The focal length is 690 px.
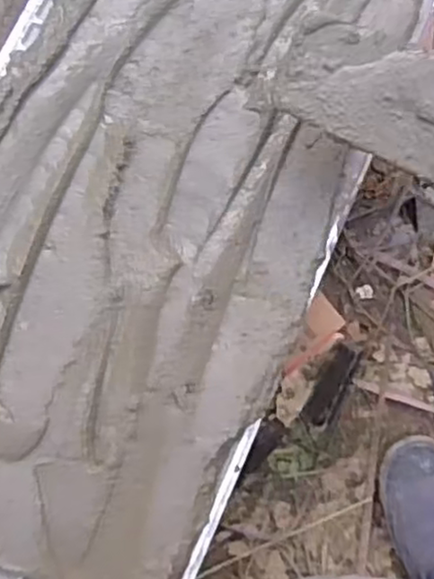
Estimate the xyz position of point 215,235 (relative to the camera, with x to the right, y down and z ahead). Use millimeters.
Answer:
(-2, -43, 532)

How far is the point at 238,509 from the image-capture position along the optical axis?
74.0 centimetres

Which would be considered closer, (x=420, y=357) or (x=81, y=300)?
(x=81, y=300)

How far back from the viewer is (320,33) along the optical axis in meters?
0.45

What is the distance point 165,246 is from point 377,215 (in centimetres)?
31.7

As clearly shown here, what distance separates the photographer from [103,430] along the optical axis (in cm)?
52.8

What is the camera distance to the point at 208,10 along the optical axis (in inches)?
20.69

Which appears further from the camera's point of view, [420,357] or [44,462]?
[420,357]

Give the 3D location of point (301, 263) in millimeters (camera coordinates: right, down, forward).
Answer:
(64, -23, 539)

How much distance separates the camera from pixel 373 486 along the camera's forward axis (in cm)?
74.6

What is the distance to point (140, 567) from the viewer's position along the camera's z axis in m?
0.54

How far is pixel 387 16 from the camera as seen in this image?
542 mm

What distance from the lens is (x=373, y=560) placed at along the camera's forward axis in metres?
0.74

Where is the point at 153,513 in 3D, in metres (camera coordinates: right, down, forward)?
(-0.046, 0.154, 0.534)

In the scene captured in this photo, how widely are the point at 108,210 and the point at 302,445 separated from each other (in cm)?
34.5

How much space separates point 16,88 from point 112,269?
0.513ft

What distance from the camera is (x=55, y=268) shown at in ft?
1.70

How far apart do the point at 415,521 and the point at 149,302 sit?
354mm

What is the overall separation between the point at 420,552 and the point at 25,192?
1.584 feet

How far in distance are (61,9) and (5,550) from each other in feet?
1.30

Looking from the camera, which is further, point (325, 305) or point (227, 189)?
point (325, 305)
